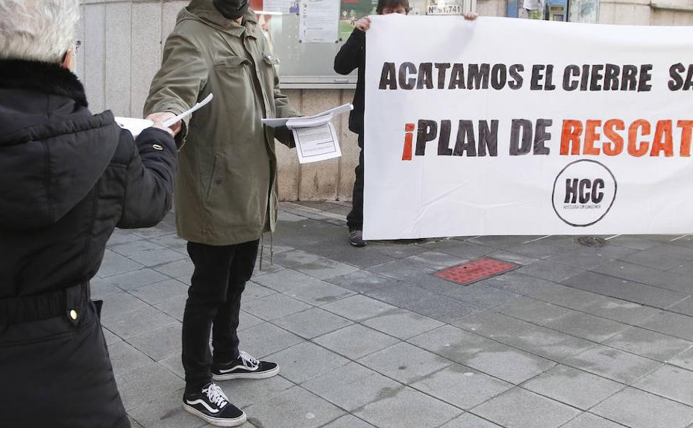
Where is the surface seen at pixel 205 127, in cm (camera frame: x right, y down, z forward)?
(-59, -36, 328)

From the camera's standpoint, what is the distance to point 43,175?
5.52 feet

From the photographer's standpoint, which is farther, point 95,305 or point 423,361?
point 423,361

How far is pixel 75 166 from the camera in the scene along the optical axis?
1728 mm

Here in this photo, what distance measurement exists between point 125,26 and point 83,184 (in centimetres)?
688

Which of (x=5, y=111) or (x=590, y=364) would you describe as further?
(x=590, y=364)

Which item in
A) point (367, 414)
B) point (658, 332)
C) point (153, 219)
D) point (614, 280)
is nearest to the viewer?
point (153, 219)

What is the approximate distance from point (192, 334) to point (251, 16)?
1.44m

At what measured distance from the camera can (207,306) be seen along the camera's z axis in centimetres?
344

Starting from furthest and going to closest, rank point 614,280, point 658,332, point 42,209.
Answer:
point 614,280
point 658,332
point 42,209

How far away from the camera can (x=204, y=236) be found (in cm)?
330

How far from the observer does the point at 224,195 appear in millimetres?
3324

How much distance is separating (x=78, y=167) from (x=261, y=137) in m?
1.74

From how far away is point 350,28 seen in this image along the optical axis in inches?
306

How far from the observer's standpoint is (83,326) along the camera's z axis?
191 centimetres

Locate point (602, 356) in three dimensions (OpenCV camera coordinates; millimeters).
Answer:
(1343, 747, 4188)

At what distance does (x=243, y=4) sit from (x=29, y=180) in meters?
1.91

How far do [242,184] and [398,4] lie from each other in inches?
120

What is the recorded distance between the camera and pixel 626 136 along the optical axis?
511 centimetres

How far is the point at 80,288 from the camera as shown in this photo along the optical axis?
1.92 metres

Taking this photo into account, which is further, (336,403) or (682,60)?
(682,60)

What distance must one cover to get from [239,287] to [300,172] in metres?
4.53

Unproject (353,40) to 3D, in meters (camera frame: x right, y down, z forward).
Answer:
(0.06, -1.33, 6.04)
